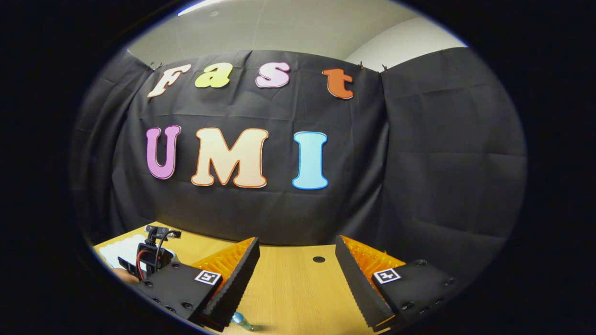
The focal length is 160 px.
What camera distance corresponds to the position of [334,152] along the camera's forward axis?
0.773m

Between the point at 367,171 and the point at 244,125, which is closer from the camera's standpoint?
the point at 244,125

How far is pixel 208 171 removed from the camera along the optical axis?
638 mm

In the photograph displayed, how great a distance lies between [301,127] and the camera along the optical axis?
756mm

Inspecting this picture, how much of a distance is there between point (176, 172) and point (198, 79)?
64.6 cm

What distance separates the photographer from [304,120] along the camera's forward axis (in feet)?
2.498

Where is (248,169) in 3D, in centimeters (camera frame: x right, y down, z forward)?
(-22.6, 1.1, 68.1)

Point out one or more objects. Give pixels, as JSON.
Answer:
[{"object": "small bottle", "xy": [241, 321]}]

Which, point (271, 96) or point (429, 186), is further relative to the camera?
point (271, 96)

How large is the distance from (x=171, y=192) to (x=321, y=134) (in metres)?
0.851

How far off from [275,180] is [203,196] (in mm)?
370

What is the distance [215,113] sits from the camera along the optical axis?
66.0 centimetres

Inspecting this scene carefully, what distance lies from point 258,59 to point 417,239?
1.475 metres

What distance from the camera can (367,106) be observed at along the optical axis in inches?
32.68

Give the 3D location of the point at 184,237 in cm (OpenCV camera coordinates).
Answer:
(-59.7, 40.9, 56.3)

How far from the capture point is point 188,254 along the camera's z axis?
1.453 feet

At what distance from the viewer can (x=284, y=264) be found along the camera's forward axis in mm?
528

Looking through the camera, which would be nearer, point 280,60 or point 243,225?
point 243,225
